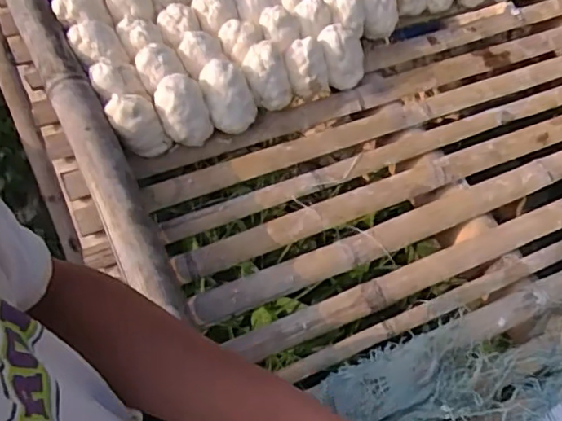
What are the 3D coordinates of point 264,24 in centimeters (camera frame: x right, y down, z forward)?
(-2.4, -27.4, 84.7)

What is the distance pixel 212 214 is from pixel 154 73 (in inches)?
8.21

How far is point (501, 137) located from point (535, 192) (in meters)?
0.103

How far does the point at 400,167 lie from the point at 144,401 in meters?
0.565

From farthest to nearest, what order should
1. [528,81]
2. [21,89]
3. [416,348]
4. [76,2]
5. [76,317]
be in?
[21,89] > [528,81] > [76,2] > [416,348] > [76,317]

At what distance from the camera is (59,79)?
748 millimetres

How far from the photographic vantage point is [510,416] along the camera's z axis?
0.692 m

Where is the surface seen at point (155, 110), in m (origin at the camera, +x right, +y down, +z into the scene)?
(-0.170, -0.136, 0.775)

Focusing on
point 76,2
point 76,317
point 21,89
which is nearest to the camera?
point 76,317

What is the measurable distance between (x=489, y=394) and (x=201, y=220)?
1.394ft

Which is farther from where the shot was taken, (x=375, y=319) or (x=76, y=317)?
(x=375, y=319)

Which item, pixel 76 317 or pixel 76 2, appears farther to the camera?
pixel 76 2

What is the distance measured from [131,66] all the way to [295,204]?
0.298 metres

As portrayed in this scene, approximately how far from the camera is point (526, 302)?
0.773 metres

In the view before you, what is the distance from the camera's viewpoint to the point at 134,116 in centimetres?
74.7

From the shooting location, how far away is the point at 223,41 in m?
0.834

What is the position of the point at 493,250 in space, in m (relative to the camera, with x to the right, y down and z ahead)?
(0.303, 0.057, 0.818)

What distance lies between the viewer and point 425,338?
0.709 meters

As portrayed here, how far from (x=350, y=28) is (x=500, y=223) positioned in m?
0.370

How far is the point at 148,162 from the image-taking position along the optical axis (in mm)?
794

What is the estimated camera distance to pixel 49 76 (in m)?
0.759

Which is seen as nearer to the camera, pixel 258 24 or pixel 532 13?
pixel 258 24

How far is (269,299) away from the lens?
735 millimetres
